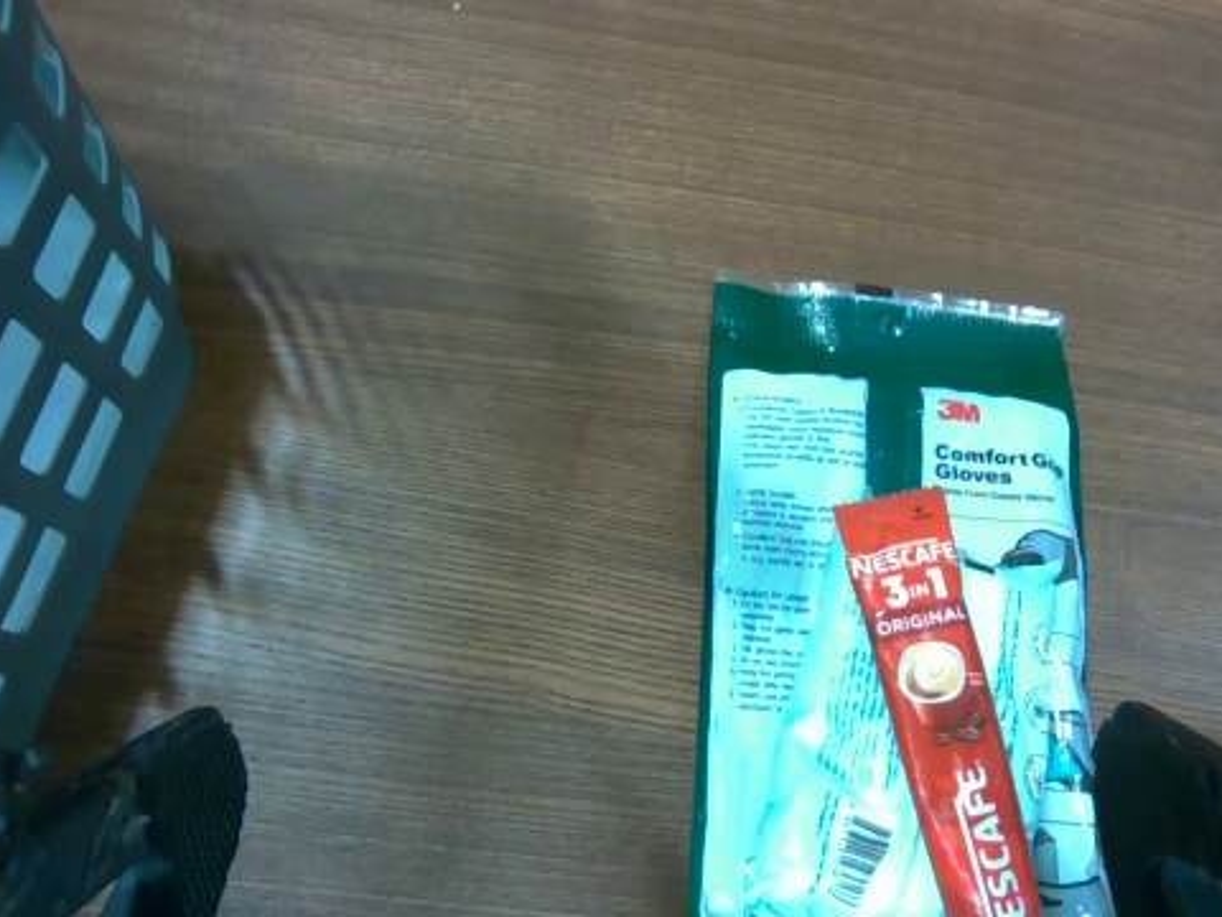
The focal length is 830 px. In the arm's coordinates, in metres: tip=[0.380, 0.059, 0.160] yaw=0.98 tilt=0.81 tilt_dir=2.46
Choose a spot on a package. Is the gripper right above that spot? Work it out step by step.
Package: pixel (889, 393)
Spot straight below the gripper: (617, 758)
Error right in the picture: about 0.091 m
Error up in the picture: about 0.123 m
Picture right, in the arm's axes = (cos(yaw), sin(yaw)) = (cos(0.98), sin(0.98)) = (0.557, 0.830)
Picture up, in the arm's axes = (-sin(yaw), cos(yaw)) = (-0.830, 0.557)
Move = error right * picture right + error up * picture up = 0.091 * (0.557, 0.830) + 0.123 * (-0.830, 0.557) = (-0.051, 0.144) m
New position = tip + move = (0.380, 0.059) + (-0.051, 0.144) = (0.329, 0.203) m
Length of the move = sqrt((-0.051)^2 + 0.144^2) = 0.153 m
Lined up (within 0.02 m)? 0.153 >= 0.02, so no
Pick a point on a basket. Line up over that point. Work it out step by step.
Basket: pixel (24, 345)
Spot straight below the gripper: (617, 758)
Error right in the picture: about -0.137 m
Error up in the picture: about 0.084 m
Picture right, in the arm's axes = (cos(yaw), sin(yaw)) = (cos(0.98), sin(0.98)) = (0.557, 0.830)
Picture up, in the arm's axes = (-sin(yaw), cos(yaw)) = (-0.830, 0.557)
Move = error right * picture right + error up * picture up = -0.137 * (0.557, 0.830) + 0.084 * (-0.830, 0.557) = (-0.146, -0.067) m
New position = tip + move = (0.380, 0.059) + (-0.146, -0.067) = (0.234, -0.008) m
Length of the move = sqrt((-0.146)^2 + (-0.067)^2) = 0.161 m
Lined up before moving (within 0.02 m)? 0.161 >= 0.02, so no
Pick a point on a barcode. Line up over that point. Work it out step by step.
Barcode: pixel (866, 839)
Spot straight below the gripper: (617, 758)
Error right in the picture: about 0.066 m
Error up in the picture: about -0.020 m
Picture right, in the arm's axes = (cos(yaw), sin(yaw)) = (cos(0.98), sin(0.98)) = (0.557, 0.830)
Picture up, in the arm's axes = (-sin(yaw), cos(yaw)) = (-0.830, 0.557)
Move = error right * picture right + error up * picture up = 0.066 * (0.557, 0.830) + (-0.020) * (-0.830, 0.557) = (0.053, 0.044) m
New position = tip + move = (0.380, 0.059) + (0.053, 0.044) = (0.433, 0.103) m
Length of the move = sqrt(0.053^2 + 0.044^2) = 0.069 m
Lined up before moving (within 0.02 m)? 0.069 >= 0.02, so no
